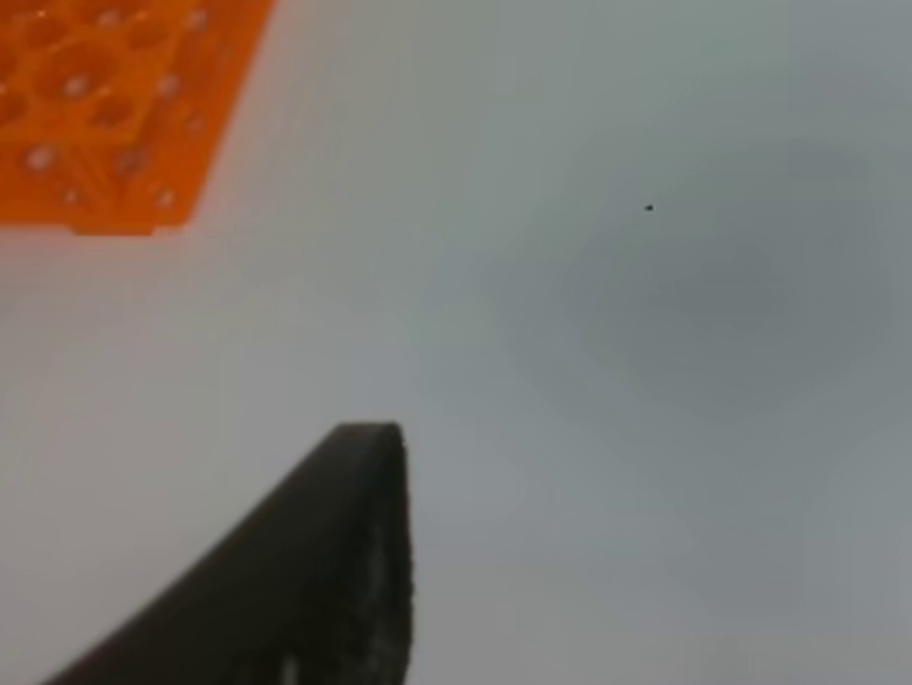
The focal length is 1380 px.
The Euclidean distance from the gripper fingertips to the rack at x=76, y=53 is 40 centimeters.
